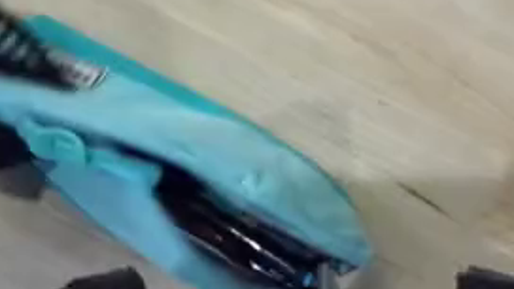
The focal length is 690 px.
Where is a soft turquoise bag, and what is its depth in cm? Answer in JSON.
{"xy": [108, 123], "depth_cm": 30.4}
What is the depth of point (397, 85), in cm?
39.1
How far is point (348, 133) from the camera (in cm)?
39.3
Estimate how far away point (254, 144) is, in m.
0.337
